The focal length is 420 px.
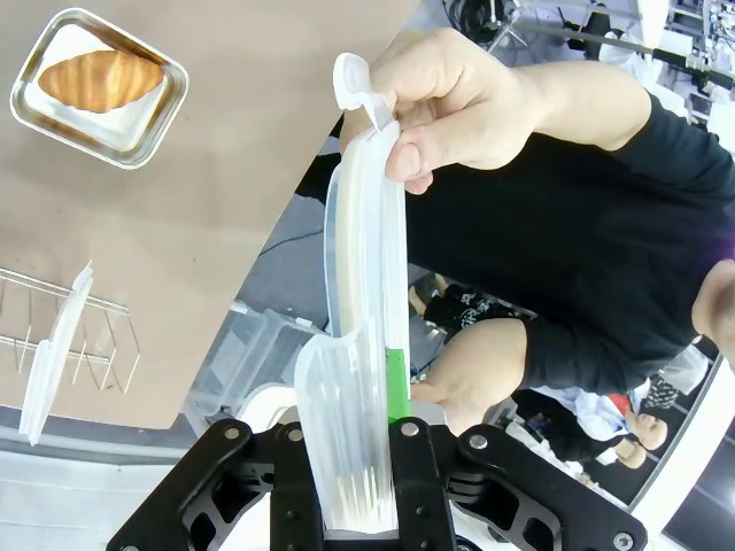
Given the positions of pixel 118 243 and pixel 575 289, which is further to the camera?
pixel 575 289

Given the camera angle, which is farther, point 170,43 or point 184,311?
point 184,311

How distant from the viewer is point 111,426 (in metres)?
1.556

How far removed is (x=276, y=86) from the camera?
51.5 cm

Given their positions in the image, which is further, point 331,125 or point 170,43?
point 331,125

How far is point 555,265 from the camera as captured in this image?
0.539 m

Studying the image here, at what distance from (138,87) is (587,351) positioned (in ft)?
2.080

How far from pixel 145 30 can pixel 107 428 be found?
1.757m

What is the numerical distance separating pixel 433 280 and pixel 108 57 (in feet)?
8.130

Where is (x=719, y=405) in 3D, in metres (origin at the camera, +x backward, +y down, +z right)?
(-3.011, 1.237, 3.562)

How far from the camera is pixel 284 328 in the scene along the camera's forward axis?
1983 mm

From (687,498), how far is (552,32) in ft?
14.173

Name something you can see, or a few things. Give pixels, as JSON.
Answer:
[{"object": "lids", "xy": [362, 254]}]

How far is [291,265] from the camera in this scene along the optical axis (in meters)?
1.894

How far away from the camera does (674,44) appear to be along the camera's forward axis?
2605mm

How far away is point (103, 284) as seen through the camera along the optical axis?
0.473 meters

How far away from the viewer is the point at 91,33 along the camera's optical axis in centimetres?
32.2

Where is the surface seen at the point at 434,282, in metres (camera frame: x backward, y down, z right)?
(-2.698, -0.004, 0.436)
